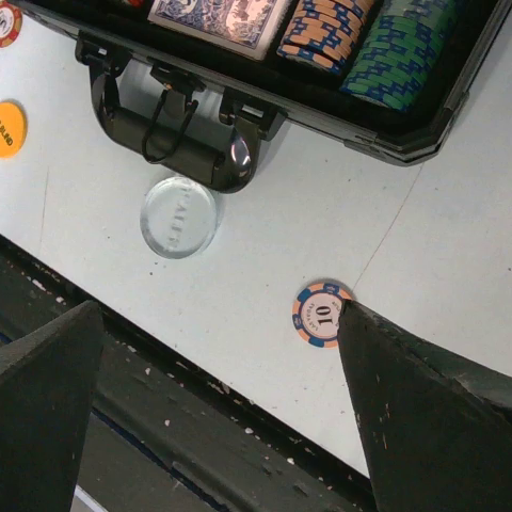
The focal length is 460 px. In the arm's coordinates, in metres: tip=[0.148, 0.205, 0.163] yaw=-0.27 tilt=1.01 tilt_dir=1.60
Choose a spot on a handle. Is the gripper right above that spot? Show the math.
Handle: at (219, 168)
Spot straight below the gripper: (321, 297)
Gap right in the picture ~ -0.059 m
Gap up in the picture ~ 0.081 m
Picture right, in the arm's axes = (cos(yaw), sin(yaw)) = (cos(-0.27), sin(-0.27)) = (0.964, -0.267)
Picture up, in the arm's axes = (-sin(yaw), cos(yaw)) = (0.267, 0.964)
Move = gap right * picture right + gap up * picture up = -0.059 * (0.964, -0.267) + 0.081 * (0.267, 0.964) = (-0.035, 0.094) m
Goal = tip + move = (0.148, 0.205) + (-0.035, 0.094) = (0.113, 0.299) m
Distance to move = sqrt((-0.035)**2 + 0.094**2) = 0.100 m
Lined up (within 0.02 m)? 0.100 >= 0.02, so no
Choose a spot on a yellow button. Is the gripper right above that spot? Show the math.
Yellow button: at (5, 120)
Spot straight below the gripper: (321, 297)
Gap right in the picture ~ -0.266 m
Gap up in the picture ~ 0.147 m
Picture right, in the arm's axes = (cos(yaw), sin(yaw)) = (cos(-0.27), sin(-0.27)) = (0.964, -0.267)
Picture up, in the arm's axes = (-sin(yaw), cos(yaw)) = (0.267, 0.964)
Move = gap right * picture right + gap up * picture up = -0.266 * (0.964, -0.267) + 0.147 * (0.267, 0.964) = (-0.217, 0.213) m
Goal = tip + move = (0.148, 0.205) + (-0.217, 0.213) = (-0.069, 0.418) m
Distance to move = sqrt((-0.217)**2 + 0.213**2) = 0.304 m
Lined up (within 0.02 m)? 0.304 >= 0.02, so no
